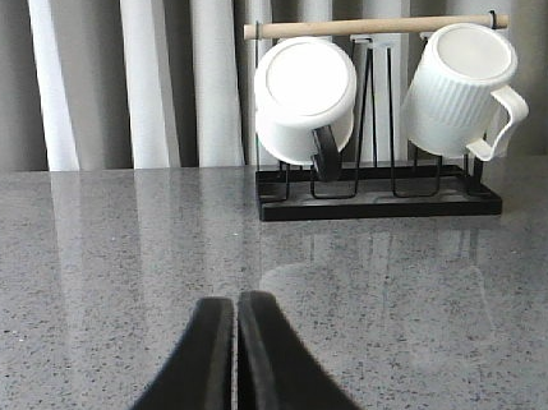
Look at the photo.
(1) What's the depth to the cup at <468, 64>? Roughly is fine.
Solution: The camera is 531mm from the cup at <468, 64>.
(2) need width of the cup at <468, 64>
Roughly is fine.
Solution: Close to 97mm.
